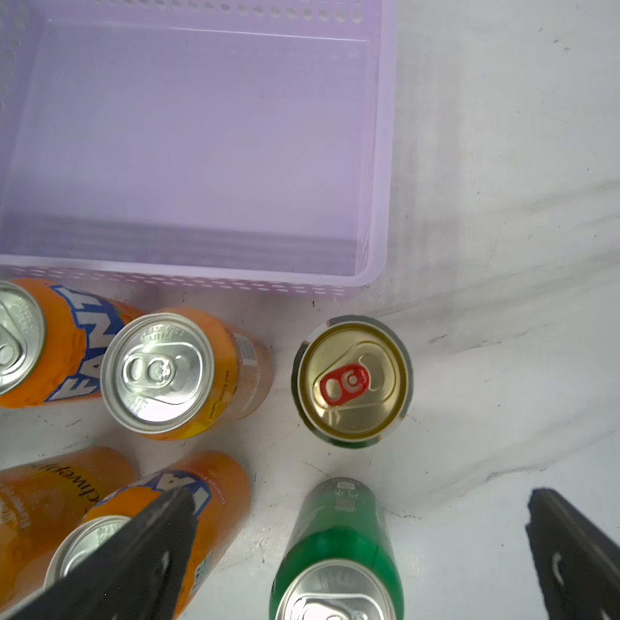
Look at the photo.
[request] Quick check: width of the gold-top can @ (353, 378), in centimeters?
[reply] 6 cm
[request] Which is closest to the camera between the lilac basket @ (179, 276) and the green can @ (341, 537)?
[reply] the green can
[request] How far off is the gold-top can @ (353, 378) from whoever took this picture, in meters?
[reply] 0.17 m
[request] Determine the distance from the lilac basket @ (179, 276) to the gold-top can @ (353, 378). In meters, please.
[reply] 0.13 m
